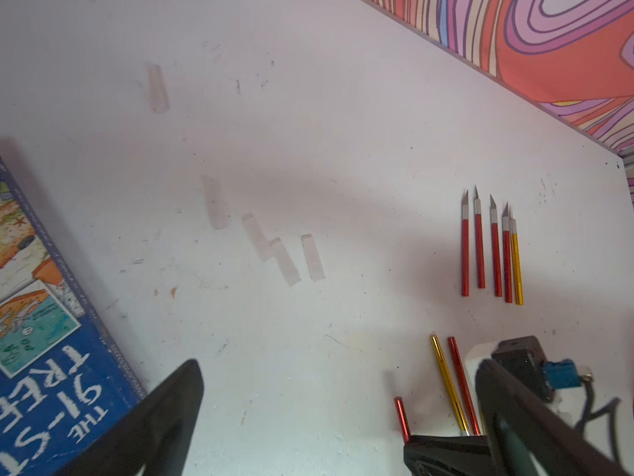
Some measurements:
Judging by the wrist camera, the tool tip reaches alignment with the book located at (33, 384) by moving down.
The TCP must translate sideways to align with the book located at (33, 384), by 18 cm to the left.
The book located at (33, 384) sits 17 cm from the camera.
